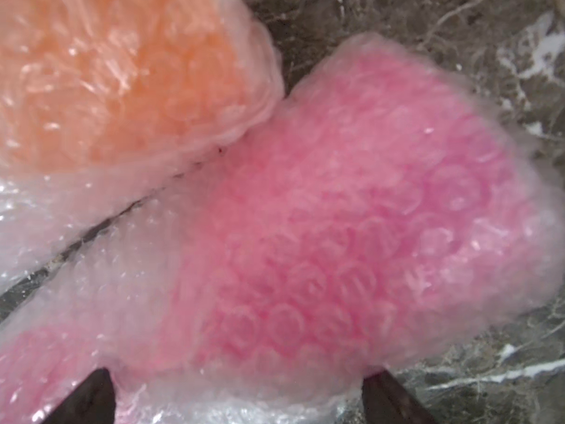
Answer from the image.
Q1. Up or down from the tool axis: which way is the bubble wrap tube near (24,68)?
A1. up

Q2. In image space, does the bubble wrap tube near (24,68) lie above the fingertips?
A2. yes

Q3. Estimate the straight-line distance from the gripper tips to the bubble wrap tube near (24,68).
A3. roughly 0.095 metres

